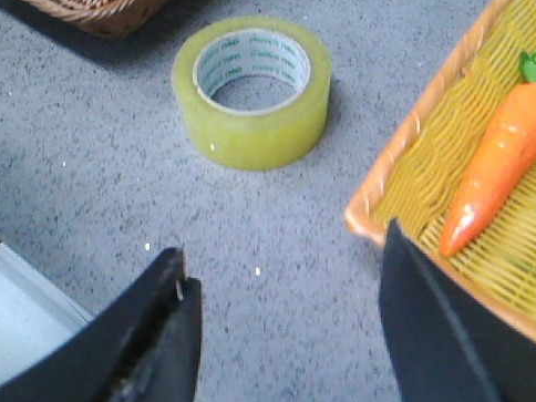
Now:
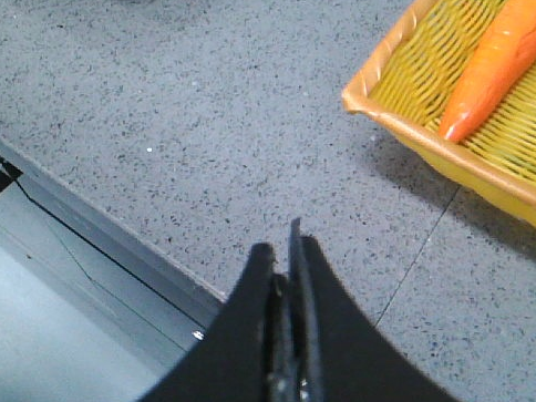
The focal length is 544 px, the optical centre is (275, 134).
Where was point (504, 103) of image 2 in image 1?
[509, 199]
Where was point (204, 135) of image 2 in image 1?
[203, 230]
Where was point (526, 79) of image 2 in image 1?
[532, 171]
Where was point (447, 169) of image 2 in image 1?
hidden
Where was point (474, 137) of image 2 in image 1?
[479, 239]
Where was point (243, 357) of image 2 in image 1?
on the gripper
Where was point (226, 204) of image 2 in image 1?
[225, 310]
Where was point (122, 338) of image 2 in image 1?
hidden
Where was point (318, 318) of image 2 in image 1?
on the gripper
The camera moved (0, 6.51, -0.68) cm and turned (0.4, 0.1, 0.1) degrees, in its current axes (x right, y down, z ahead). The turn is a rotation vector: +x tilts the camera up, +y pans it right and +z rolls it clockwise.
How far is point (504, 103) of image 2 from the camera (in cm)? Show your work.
Same point in image 1: (509, 199)
Lens distortion: small
With the camera's turn undone = (509, 199) rotated by (-0.4, -0.1, -0.1) degrees = (508, 202)
Parallax in y = 202 - 103 = 99 px
Pixels from centre = 202 - 134 = 68 px
Depth = (focal length × move down - pixels from centre × move ahead) / parallax = (544 × 6.51 - 68 × (-0.68)) / 99 = (3541.44 - (-46.24)) / 99 = 3587.68 / 99 = 36.2 cm
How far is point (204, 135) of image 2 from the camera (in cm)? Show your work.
Same point in image 1: (203, 230)
Lens distortion: small
With the camera's turn undone = (203, 230) rotated by (-0.4, -0.1, -0.1) degrees = (202, 234)
Parallax in y = 234 - 135 = 99 px
Pixels from centre = 234 - 134 = 100 px
Depth = (focal length × move down - pixels from centre × move ahead) / parallax = (544 × 6.51 - 100 × (-0.68)) / 99 = (3541.44 - (-68)) / 99 = 3609.44 / 99 = 36.5 cm
